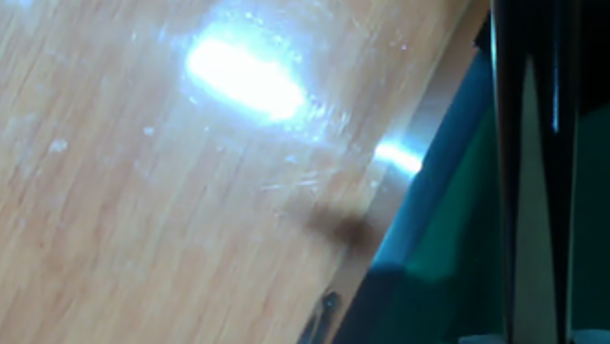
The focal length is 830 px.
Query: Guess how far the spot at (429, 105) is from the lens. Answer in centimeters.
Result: 27.3 cm.
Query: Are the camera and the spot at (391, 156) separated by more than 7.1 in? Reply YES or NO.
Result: YES.
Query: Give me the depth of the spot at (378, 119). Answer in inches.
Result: 11.6 in.
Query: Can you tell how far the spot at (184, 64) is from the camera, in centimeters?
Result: 29.5 cm.
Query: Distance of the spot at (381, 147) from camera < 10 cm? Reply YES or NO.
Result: NO.
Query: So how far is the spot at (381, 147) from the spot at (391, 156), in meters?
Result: 0.005 m.
